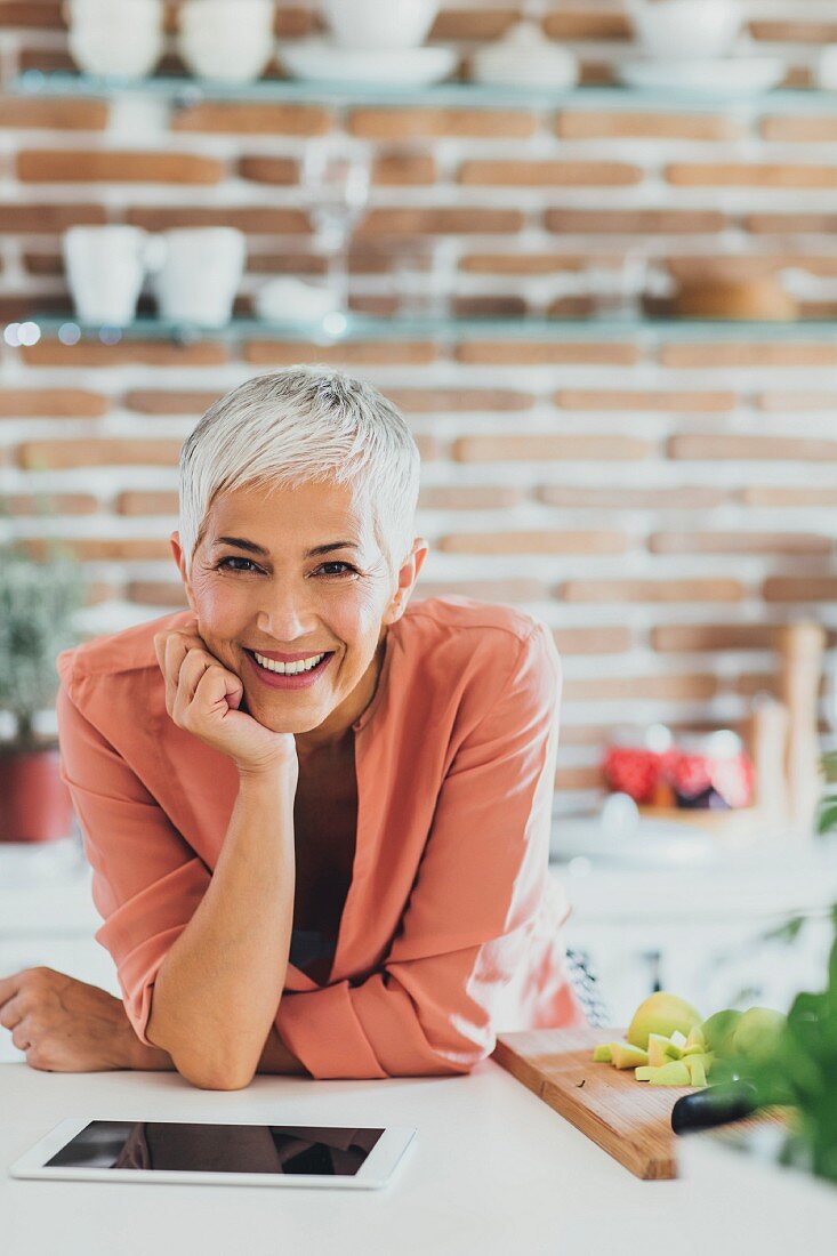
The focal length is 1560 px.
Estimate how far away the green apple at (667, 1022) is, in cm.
142.5
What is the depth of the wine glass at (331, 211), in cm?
282.6
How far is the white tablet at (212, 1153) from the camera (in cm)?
119.7
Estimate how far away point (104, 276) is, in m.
2.787
